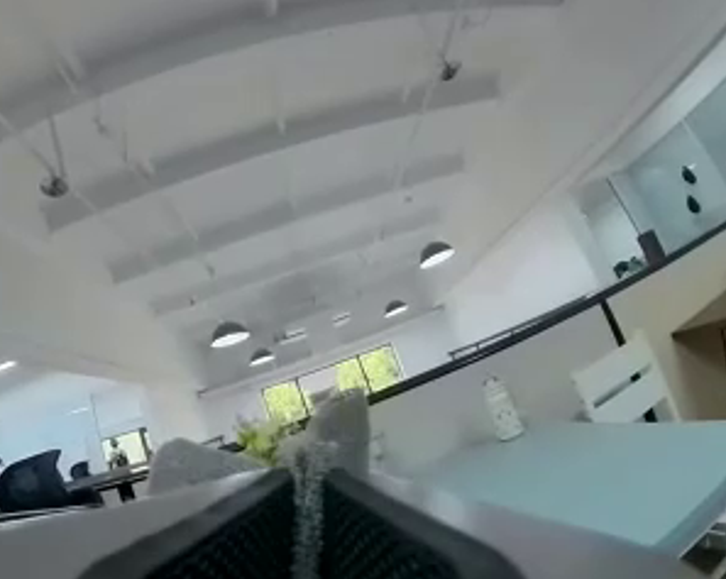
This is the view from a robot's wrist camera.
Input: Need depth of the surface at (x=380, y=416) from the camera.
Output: It's roughly 1101 millimeters from the lens.
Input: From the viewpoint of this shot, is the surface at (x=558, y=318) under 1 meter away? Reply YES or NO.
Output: NO
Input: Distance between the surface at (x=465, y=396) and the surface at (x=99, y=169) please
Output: Best guess: 3580 millimeters.
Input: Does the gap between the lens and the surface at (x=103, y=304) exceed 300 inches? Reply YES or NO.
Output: NO
